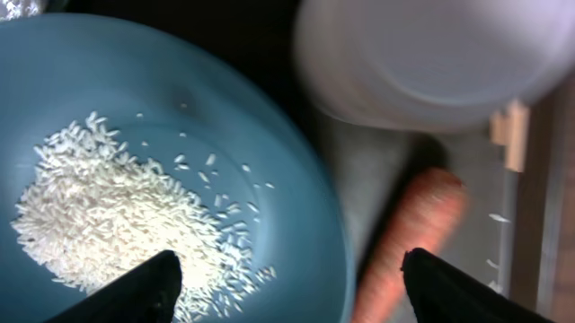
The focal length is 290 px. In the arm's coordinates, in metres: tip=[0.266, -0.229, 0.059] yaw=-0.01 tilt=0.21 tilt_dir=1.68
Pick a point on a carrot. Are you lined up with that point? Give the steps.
Carrot: at (426, 218)
Going straight down, the gripper lands at: (290, 198)
Offset right in the picture ≈ 0.064 m
Offset up in the picture ≈ -0.001 m
Picture right, in the arm's axes = (cos(yaw), sin(yaw)) = (cos(-0.01), sin(-0.01)) = (1.000, -0.010)
Picture up, in the arm's axes = (-sin(yaw), cos(yaw)) = (0.010, 1.000)
Move = offset right * picture right + offset up * picture up = 0.064 * (1.000, -0.010) + (-0.001) * (0.010, 1.000) = (0.064, -0.002) m
New position = tip + move = (0.266, -0.229) + (0.064, -0.002) = (0.330, -0.231) m
Length of the move = sqrt(0.064^2 + (-0.002)^2) = 0.064 m
Lined up (within 0.02 m)? 0.064 >= 0.02, so no
